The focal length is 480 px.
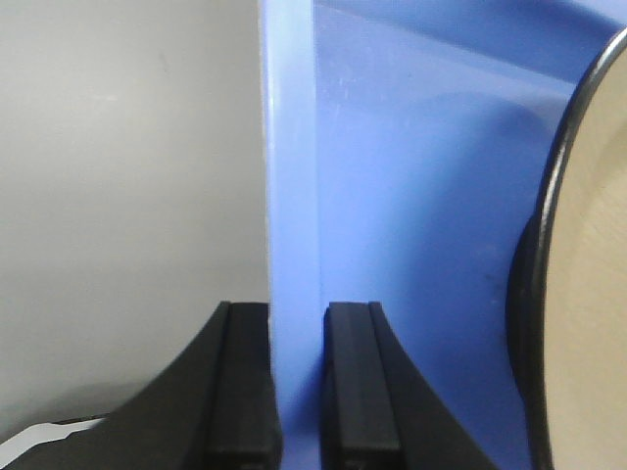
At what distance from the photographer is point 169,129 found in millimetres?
1032

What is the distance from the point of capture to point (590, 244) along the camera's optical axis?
0.19 m

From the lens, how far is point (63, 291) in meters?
1.01

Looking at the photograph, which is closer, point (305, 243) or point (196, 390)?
point (196, 390)

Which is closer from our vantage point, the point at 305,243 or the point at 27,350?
the point at 305,243

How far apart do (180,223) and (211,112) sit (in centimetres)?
25.5

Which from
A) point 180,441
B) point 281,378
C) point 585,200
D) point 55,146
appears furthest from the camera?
point 55,146

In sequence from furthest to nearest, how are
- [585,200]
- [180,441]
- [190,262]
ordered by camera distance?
[190,262], [585,200], [180,441]

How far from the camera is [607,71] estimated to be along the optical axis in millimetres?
131

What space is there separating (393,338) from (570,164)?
7.9 cm

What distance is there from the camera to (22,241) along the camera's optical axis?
3.330ft

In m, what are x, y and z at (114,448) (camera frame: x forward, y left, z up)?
(0.065, 0.025, -0.031)

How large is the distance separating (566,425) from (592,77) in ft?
0.38

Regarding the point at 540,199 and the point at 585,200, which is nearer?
the point at 540,199

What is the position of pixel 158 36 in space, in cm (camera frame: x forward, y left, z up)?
(100.1, 29.6, 36.8)

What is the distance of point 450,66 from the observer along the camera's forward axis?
0.640 ft

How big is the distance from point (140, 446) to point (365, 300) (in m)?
0.12

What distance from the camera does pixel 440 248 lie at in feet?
0.61

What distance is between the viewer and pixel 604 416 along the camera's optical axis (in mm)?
181

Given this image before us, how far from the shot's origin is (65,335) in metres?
1.02

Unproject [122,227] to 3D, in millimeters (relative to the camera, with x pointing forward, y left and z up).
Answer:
(1030, 380, -28)

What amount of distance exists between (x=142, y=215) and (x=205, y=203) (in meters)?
0.14

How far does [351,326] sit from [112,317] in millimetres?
1055
